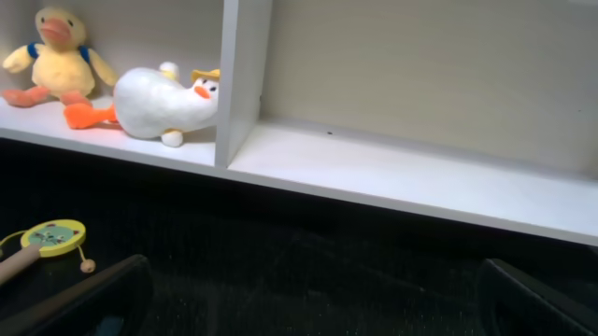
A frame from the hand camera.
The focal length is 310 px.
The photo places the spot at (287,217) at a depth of 15.8 inches.
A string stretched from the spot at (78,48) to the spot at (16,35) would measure 3.0 inches.
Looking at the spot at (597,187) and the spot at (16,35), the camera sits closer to the spot at (16,35).
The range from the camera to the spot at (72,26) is 15.0 inches.
